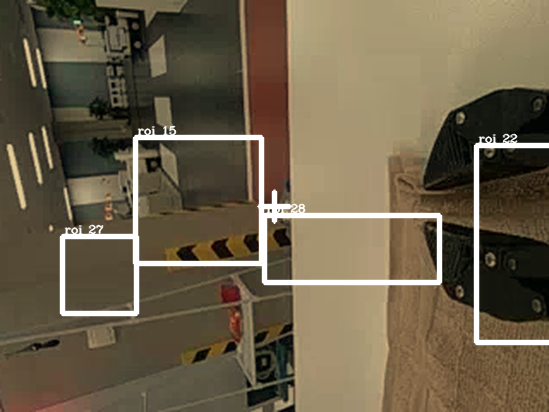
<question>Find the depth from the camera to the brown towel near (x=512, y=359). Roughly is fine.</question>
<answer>0.2 m</answer>
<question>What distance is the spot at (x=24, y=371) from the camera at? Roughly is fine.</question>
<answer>1.8 m</answer>
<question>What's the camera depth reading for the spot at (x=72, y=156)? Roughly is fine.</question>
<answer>12.3 m</answer>
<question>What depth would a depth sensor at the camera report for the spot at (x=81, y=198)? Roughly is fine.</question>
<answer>12.5 m</answer>
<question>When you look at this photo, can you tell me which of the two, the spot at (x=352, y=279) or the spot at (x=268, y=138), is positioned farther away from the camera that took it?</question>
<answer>the spot at (x=268, y=138)</answer>
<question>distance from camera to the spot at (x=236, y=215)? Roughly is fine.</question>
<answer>2.6 m</answer>
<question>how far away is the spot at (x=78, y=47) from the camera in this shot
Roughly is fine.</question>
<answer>11.8 m</answer>
